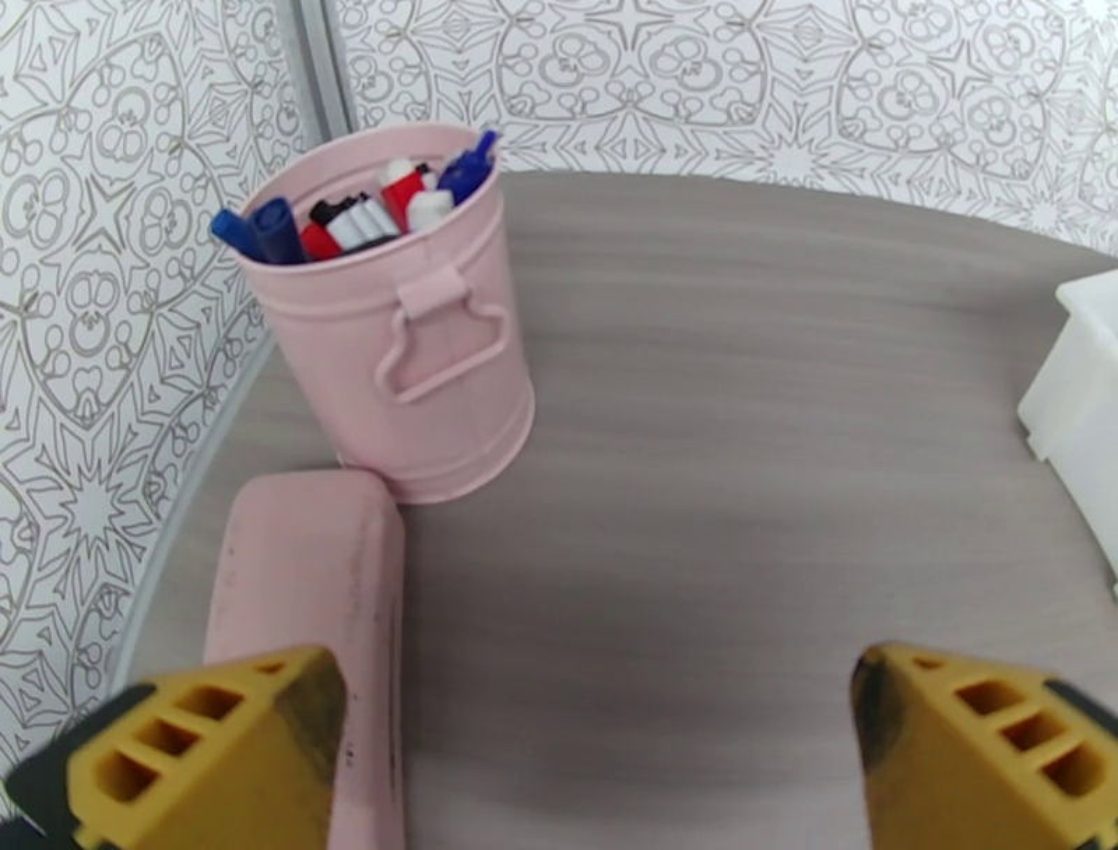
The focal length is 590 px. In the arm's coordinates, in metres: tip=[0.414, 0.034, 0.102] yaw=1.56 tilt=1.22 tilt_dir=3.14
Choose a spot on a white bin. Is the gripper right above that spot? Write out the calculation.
White bin: at (1069, 406)
Spot straight below the gripper: (603, 756)
Offset right in the picture ≈ 0.208 m
Offset up in the picture ≈ 0.097 m
Picture right, in the arm's axes = (cos(yaw), sin(yaw)) = (cos(1.56), sin(1.56)) = (0.011, 1.000)
Picture up, in the arm's axes = (-sin(yaw), cos(yaw)) = (-1.000, 0.011)
Move = offset right * picture right + offset up * picture up = 0.208 * (0.011, 1.000) + 0.097 * (-1.000, 0.011) = (-0.095, 0.209) m
Goal = tip + move = (0.414, 0.034) + (-0.095, 0.209) = (0.319, 0.243) m
Length of the move = sqrt((-0.095)^2 + 0.209^2) = 0.230 m
Lined up (within 0.02 m)? 0.230 >= 0.02, so no
